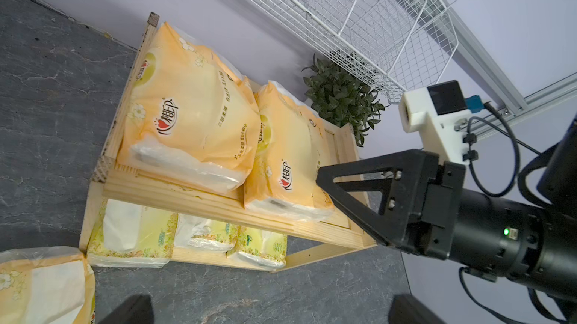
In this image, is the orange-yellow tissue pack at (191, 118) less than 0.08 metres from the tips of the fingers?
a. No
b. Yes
a
